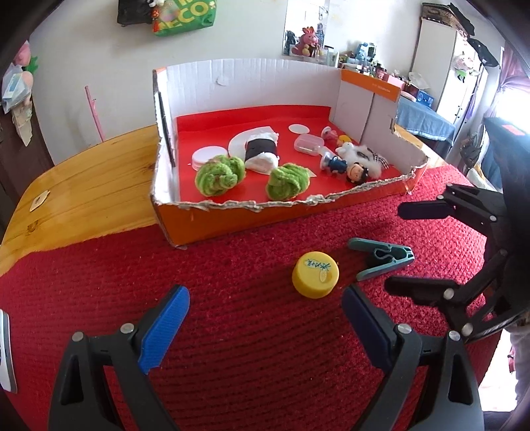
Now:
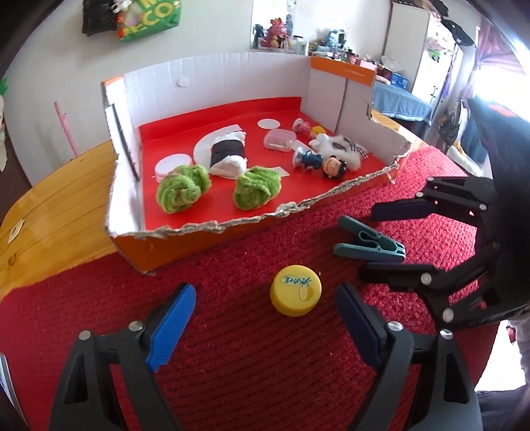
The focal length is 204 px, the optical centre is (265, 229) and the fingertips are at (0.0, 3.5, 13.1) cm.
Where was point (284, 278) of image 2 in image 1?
[306, 261]
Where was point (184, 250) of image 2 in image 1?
[218, 227]
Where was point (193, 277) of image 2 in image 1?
[222, 254]
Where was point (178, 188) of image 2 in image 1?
[217, 174]
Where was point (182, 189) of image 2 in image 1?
[221, 175]
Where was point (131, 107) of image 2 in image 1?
[171, 98]
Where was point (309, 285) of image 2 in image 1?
[328, 270]
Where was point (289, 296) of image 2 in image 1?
[310, 277]
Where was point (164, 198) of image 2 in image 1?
[202, 181]
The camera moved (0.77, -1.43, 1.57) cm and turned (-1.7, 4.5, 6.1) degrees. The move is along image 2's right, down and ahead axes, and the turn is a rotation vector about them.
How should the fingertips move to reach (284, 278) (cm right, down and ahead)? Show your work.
In image 1: (306, 261)
Lens distortion: small
With the camera's turn undone = (306, 261) rotated by (1.7, -4.5, -6.1) degrees = (292, 251)
Shift in y = 251 - 278 = -27 px
Pixels from centre = 251 - 229 = 22 px
Depth = (focal length * move down - pixels from centre * move ahead) / shift = (204 * (-1.43) - 22 * 1.57) / (-27) = (-291.72 - 34.54) / (-27) = -326.26 / (-27) = 12.1 cm
Right of the camera = (x - centre x) * depth / focal length = (284 - 265) * 12.1 / 204 = 1.1 cm
Down from the camera = (y - centre y) * depth / focal length = (278 - 229) * 12.1 / 204 = 2.9 cm
From the fingertips = (right, down, depth) - fingertips = (1.1, 2.9, 12.1) - (0.0, 3.5, 13.1) = (1.1, -0.6, -1.0) cm
Would the fingertips close on that exact spot? yes
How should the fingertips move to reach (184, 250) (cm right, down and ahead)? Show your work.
In image 1: (218, 227)
Lens distortion: small
With the camera's turn undone = (218, 227) rotated by (1.7, -4.5, -6.1) degrees = (201, 227)
Shift in y = 227 - 250 = -23 px
Pixels from centre = 227 - 229 = -2 px
Depth = (focal length * move down - pixels from centre * move ahead) / shift = (204 * (-1.43) - (-2) * 1.57) / (-23) = (-291.72 - (-3.14)) / (-23) = -288.58 / (-23) = 12.5 cm
Right of the camera ~ -5.4 cm
Down from the camera ~ 1.3 cm
From the fingertips = (right, down, depth) - fingertips = (-5.4, 1.3, 12.5) - (0.0, 3.5, 13.1) = (-5.4, -2.2, -0.6) cm
Would the fingertips close on that exact spot? no
